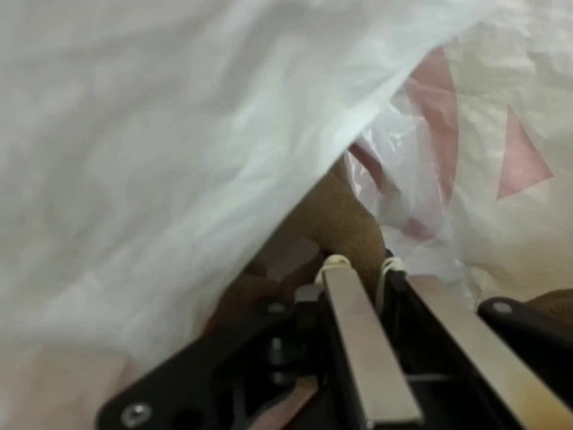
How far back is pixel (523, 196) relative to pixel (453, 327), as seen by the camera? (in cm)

12.0 cm.

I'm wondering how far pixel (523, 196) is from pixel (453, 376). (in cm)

16.0 cm.

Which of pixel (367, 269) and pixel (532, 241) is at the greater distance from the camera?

Pixel (532, 241).

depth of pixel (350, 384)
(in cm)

8.3 cm.

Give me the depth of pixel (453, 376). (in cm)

9.9 cm.

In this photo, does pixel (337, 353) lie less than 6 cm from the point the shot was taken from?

No.

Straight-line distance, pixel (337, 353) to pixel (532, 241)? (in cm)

17.3 cm.

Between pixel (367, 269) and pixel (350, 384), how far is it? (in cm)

7.5 cm.

